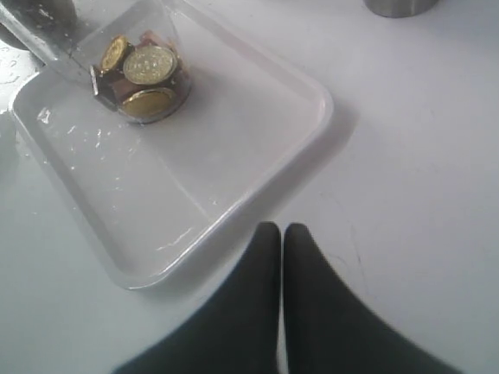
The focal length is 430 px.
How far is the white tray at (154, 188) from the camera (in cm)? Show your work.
Physical size ≈ 18.3 cm
Edge pixels: (67, 198), (278, 59)
Apparent size = √((278 − 67)² + (198 − 59)²) = 253 px
Depth = focal length × physical size / apparent size = 430 × 18.3 / 253 = 31.1 cm
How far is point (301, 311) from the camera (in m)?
0.07
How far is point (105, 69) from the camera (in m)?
0.28
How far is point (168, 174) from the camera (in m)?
0.30
